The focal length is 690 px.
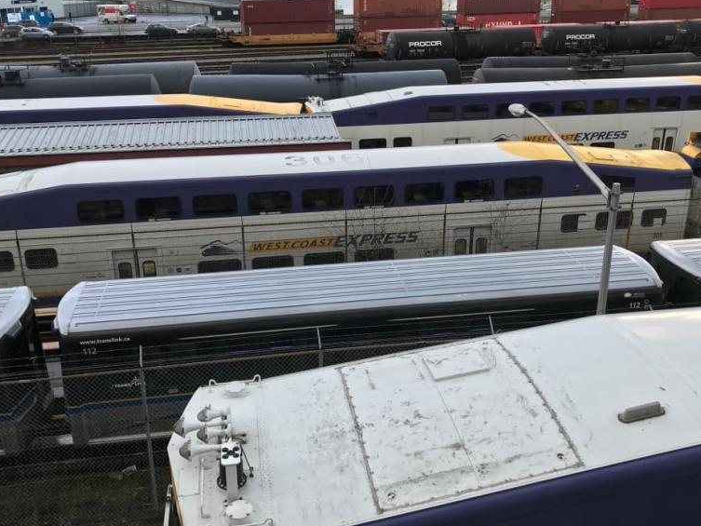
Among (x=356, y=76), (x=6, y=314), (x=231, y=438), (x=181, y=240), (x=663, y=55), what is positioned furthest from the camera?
(x=663, y=55)

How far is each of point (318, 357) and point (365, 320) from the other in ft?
3.41

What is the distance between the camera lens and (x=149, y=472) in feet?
39.3

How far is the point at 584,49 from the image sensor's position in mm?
47034

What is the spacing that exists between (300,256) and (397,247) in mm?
2556

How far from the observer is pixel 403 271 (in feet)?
43.8

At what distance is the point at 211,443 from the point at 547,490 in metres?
3.49

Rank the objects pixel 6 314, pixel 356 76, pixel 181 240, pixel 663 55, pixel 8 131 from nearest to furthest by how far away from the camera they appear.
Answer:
pixel 6 314 → pixel 181 240 → pixel 8 131 → pixel 356 76 → pixel 663 55

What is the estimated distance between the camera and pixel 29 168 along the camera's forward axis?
20.1 m

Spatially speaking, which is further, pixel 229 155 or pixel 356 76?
pixel 356 76

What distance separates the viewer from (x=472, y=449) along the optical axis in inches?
278

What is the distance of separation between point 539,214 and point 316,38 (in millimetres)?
43394

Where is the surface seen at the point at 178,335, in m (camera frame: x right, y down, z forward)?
(-2.92, 1.23, 11.73)

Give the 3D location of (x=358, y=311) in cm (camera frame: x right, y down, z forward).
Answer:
(15, 85, 1214)

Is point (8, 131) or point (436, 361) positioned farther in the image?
point (8, 131)

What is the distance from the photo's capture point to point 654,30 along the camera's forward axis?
48569 millimetres

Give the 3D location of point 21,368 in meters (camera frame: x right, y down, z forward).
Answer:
(-5.69, 1.82, 12.07)

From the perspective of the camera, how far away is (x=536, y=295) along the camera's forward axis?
12514 millimetres

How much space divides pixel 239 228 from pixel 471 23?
47.1 m

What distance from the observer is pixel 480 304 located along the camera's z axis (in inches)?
488

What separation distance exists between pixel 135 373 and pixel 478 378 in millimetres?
6265

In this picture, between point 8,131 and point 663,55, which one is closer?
point 8,131

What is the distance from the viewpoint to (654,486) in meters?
6.69
